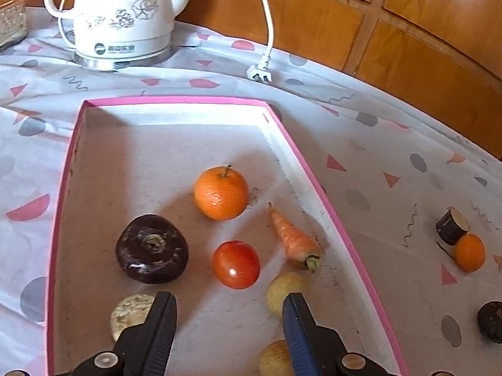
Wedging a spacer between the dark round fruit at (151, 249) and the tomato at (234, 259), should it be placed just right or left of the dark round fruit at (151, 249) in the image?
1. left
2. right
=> 2
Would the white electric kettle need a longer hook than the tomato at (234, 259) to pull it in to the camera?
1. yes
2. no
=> 1
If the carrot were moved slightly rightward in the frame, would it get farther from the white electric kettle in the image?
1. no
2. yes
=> 2
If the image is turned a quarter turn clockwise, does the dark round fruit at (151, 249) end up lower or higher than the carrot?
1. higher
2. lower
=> 1
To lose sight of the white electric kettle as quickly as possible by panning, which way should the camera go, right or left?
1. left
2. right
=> 2
